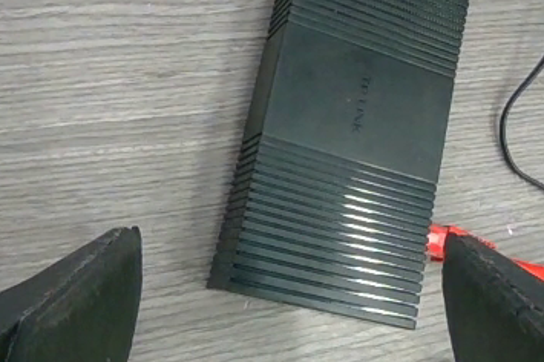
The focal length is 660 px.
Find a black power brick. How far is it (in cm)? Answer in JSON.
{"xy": [344, 131], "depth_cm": 21.6}
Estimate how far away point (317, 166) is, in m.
0.212
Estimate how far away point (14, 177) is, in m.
0.208
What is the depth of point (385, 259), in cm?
21.6
